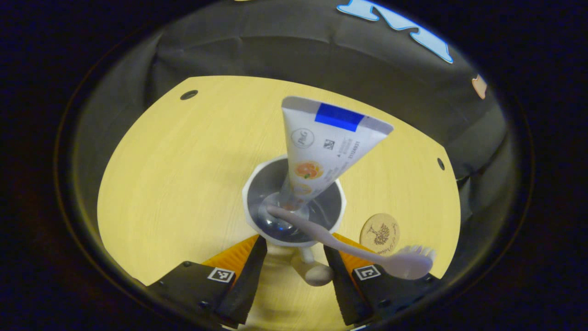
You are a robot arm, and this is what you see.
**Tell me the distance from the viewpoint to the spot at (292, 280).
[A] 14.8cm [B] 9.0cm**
A

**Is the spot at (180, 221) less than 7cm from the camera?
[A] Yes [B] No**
B

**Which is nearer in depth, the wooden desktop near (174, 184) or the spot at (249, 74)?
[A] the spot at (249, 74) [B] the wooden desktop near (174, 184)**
B

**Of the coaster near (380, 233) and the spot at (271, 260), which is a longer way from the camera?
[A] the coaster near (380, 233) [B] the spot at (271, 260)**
A

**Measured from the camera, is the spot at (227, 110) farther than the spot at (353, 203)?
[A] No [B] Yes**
B

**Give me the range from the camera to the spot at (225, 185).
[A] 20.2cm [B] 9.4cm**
A

